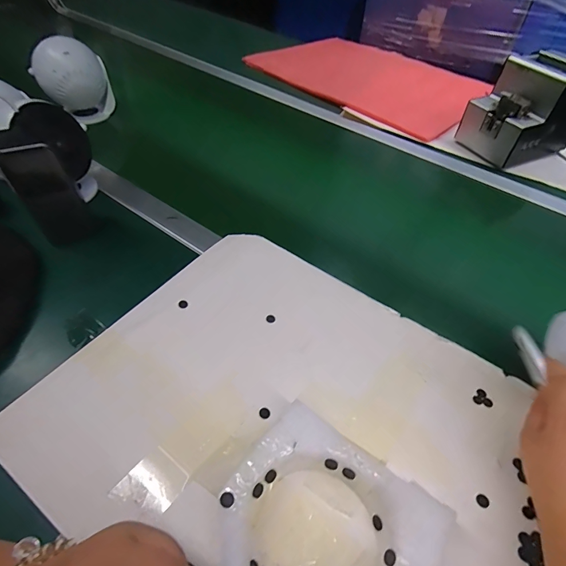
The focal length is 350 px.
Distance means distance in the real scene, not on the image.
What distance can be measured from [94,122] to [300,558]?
762mm

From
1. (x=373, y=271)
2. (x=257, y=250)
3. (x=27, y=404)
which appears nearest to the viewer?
(x=27, y=404)

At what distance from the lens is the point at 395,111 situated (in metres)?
0.816

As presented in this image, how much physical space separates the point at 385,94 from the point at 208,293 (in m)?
0.738

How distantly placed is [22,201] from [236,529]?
0.447 meters

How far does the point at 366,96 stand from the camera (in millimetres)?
855

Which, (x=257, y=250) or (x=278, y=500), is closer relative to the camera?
(x=278, y=500)

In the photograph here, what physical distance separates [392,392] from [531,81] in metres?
0.620

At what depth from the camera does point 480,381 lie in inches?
14.06

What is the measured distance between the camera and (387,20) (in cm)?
99.4

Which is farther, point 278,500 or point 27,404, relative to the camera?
point 27,404

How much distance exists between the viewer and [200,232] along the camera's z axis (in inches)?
20.83

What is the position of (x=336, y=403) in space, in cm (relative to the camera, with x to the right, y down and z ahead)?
(5.3, 11.8, 33.6)

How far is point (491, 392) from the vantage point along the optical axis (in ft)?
1.146

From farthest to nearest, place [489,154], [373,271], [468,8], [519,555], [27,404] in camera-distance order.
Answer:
[373,271] → [468,8] → [489,154] → [27,404] → [519,555]

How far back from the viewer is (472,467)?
30.3cm

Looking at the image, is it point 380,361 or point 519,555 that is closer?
point 519,555

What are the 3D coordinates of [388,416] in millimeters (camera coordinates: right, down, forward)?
(102, 129, 331)

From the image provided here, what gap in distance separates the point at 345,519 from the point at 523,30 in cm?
109.7

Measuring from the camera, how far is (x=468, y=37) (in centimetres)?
90.2

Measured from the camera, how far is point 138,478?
0.951 ft

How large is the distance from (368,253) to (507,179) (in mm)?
742

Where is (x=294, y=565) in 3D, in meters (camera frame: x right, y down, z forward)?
(0.009, 0.212, 0.256)
